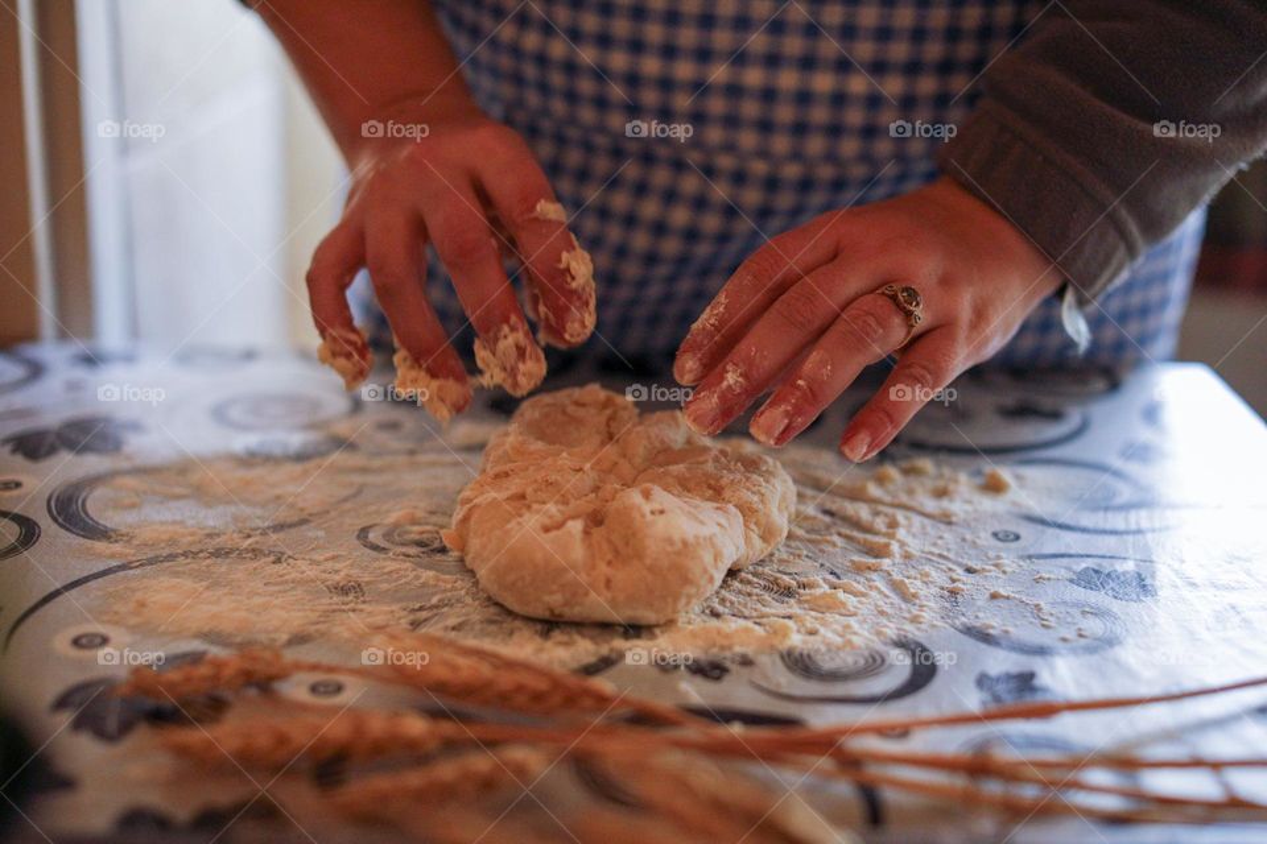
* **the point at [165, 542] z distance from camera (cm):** 75.1
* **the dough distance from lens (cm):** 72.0
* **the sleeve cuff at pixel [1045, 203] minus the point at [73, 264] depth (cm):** -21.4
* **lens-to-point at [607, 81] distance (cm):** 90.5
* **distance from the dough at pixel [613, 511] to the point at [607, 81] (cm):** 28.7
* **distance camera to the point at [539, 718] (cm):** 63.7
